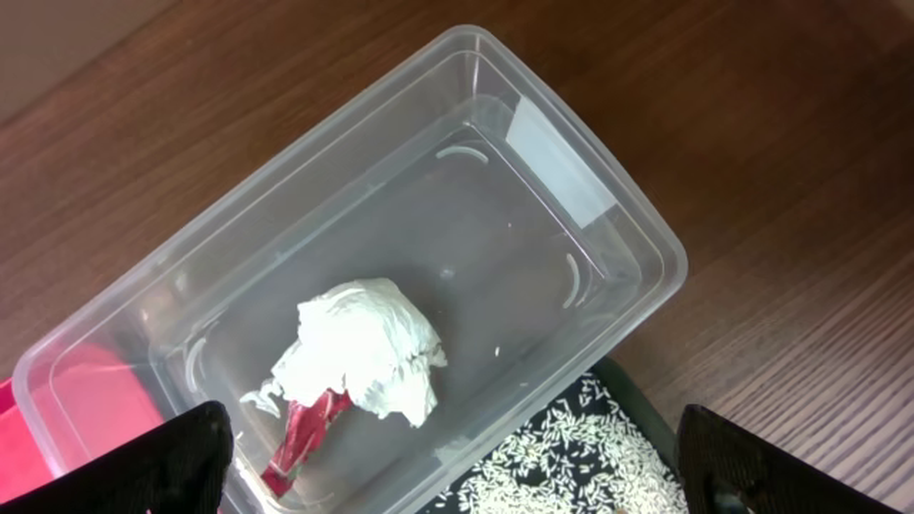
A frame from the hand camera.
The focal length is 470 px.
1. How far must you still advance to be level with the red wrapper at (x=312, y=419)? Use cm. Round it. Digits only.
16
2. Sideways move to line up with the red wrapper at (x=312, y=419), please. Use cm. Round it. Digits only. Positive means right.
-9
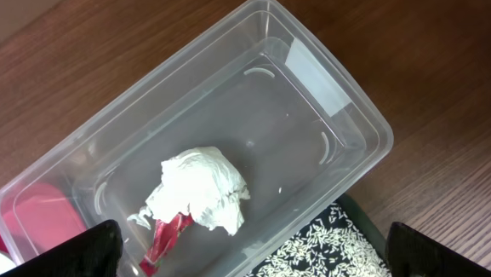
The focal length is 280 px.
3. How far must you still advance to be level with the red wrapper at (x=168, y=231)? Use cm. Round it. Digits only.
16
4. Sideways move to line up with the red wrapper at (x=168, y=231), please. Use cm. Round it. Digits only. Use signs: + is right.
-9
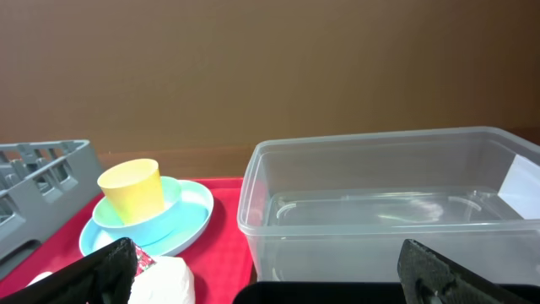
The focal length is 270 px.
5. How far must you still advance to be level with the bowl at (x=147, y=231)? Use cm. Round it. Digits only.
19
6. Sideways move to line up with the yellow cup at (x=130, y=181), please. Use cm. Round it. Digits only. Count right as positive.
-18
